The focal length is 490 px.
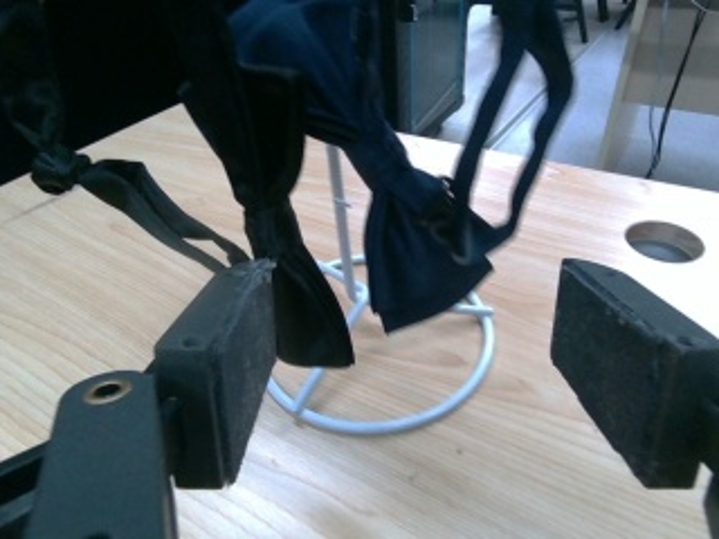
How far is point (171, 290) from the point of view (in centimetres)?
33.1

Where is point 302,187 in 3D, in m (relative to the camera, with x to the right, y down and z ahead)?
(-0.049, -0.071, 0.423)

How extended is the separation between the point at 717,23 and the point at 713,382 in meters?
1.417

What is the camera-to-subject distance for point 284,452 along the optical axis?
23.1 cm

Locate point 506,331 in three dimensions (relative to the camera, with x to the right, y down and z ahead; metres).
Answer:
(0.084, 0.035, 0.277)

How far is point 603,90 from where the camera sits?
2.188 m

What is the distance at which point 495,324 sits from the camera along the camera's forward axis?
0.281m

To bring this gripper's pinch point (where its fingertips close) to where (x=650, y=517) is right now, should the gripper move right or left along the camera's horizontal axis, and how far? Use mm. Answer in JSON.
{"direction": "right", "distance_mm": 106}

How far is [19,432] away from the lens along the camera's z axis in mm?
254

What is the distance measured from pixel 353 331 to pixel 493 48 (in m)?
2.956

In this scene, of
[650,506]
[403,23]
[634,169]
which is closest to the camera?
[650,506]

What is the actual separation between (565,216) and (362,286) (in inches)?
6.56

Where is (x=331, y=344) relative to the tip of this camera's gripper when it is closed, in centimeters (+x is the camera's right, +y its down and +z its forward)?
(-2.3, 2.1, 6.6)

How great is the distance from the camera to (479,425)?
0.233 meters

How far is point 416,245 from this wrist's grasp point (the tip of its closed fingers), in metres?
0.055

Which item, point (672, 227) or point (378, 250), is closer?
point (378, 250)

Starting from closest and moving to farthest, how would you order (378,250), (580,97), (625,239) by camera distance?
(378,250), (625,239), (580,97)

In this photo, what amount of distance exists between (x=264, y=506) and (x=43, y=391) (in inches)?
5.89

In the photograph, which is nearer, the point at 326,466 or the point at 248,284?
the point at 248,284

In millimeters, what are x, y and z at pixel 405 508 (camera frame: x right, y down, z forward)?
(20, 102, 206)

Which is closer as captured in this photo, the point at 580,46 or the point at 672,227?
the point at 672,227

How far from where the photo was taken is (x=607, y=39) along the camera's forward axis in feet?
9.107

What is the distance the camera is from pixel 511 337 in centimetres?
27.2

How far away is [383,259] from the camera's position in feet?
0.548

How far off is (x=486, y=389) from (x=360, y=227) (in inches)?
6.49

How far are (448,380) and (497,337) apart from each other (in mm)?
42

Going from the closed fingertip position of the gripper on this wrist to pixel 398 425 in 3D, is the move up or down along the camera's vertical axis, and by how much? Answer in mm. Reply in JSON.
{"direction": "down", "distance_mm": 68}
